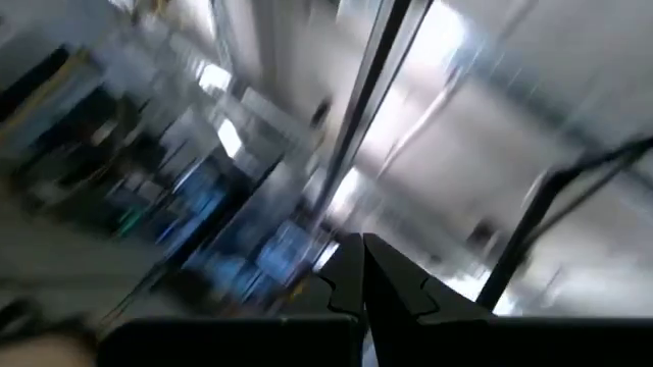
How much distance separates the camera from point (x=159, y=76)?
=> 10.5 feet
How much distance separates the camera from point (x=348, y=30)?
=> 5.0 feet
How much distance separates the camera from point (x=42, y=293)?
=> 7.4 feet
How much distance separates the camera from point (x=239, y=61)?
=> 7.8 feet
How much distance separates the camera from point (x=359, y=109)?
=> 3.8 feet
